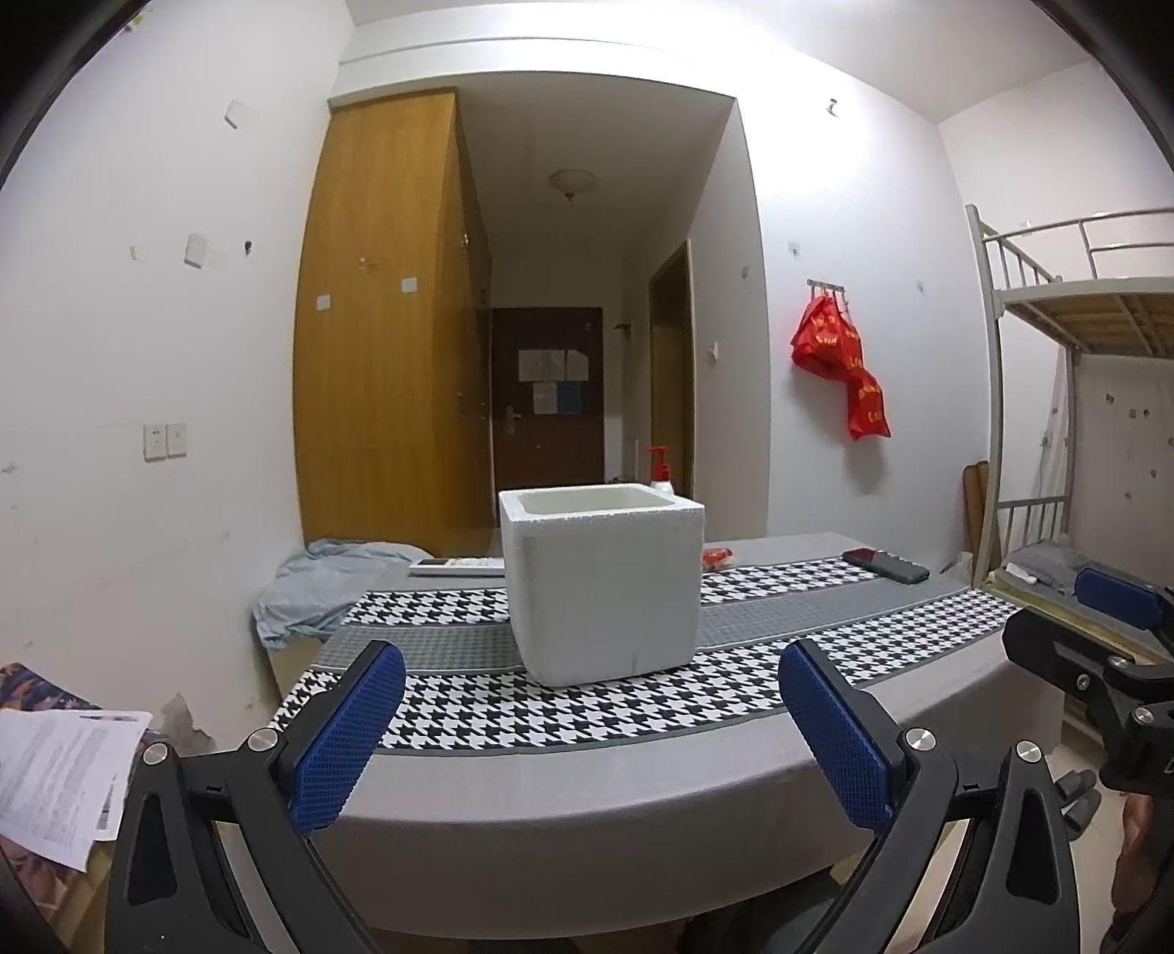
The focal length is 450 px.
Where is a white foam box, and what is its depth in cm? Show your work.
Location: (601, 564)
Opposite edges: (508, 590), (700, 577)
Size in pixels = √((700 - 508)² + (590 - 577)²) = 192 px
True size ≈ 17.5 cm
Distance from the camera = focal length · true size / size in pixels = 450 · 17.5 / 192 = 41.0 cm
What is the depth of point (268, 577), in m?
1.249
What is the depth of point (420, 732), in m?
0.324
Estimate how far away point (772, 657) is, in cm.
43.3
